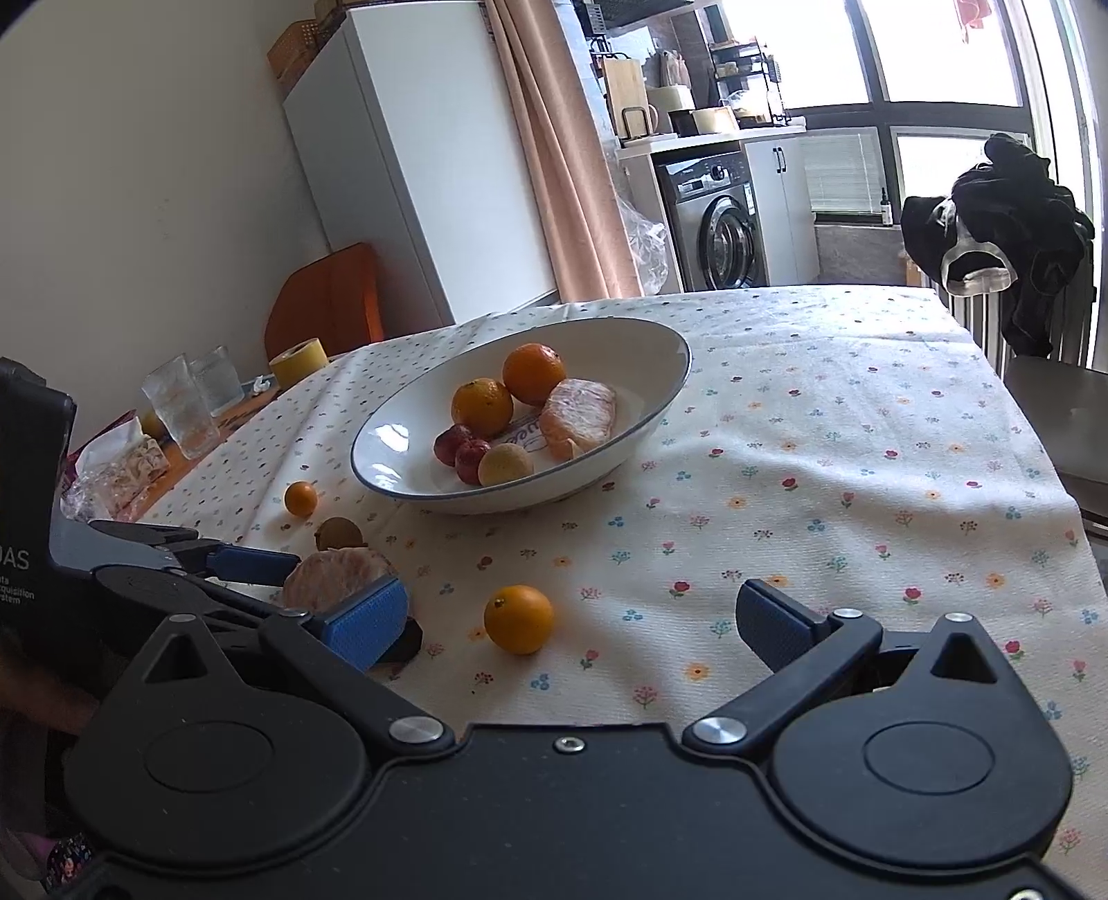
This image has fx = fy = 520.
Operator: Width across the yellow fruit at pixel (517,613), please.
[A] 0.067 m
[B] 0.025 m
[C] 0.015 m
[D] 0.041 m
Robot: B
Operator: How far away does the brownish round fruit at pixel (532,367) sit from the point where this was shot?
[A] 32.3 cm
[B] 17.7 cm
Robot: A
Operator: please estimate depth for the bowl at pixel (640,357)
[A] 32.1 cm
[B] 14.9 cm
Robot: A
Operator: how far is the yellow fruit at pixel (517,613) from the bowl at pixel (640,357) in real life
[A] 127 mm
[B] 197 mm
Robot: B
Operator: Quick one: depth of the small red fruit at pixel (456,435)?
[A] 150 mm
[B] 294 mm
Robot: B
